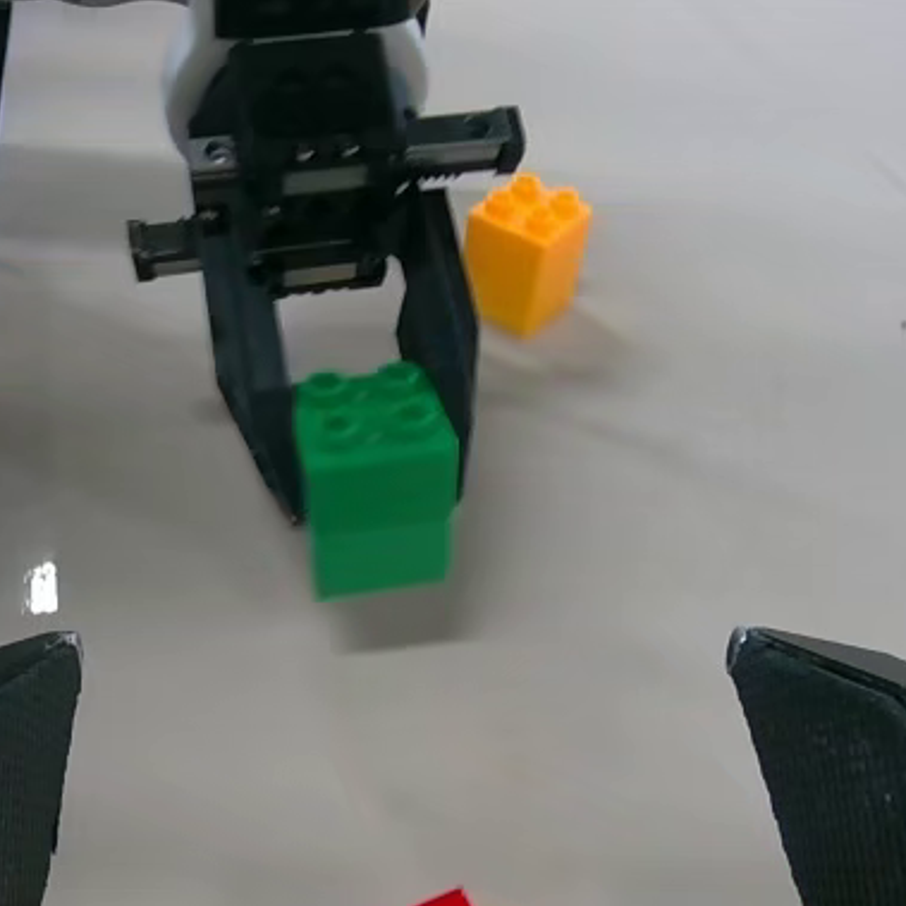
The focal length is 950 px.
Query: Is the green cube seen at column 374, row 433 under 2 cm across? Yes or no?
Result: No
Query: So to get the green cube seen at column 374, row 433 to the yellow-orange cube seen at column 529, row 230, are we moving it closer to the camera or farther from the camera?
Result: farther
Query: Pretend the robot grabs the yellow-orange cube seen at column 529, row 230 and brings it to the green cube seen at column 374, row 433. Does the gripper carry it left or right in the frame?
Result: left
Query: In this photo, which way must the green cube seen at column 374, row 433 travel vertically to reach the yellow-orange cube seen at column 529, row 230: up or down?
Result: up
